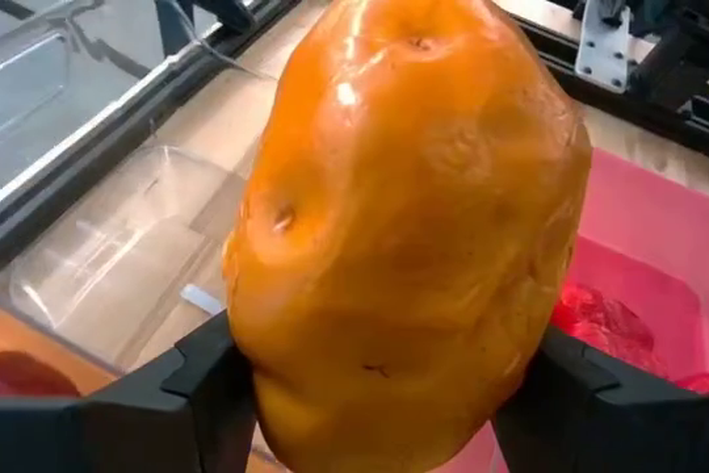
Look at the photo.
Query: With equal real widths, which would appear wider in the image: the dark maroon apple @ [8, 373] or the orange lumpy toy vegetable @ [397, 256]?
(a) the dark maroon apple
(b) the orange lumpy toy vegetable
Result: (b) the orange lumpy toy vegetable
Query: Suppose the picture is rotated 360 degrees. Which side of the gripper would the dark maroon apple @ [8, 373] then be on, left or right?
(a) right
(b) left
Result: (b) left
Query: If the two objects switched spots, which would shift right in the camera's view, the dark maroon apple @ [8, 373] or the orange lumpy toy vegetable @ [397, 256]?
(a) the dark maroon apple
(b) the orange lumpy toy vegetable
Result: (a) the dark maroon apple
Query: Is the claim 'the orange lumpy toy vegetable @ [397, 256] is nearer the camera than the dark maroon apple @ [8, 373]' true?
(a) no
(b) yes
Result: (b) yes
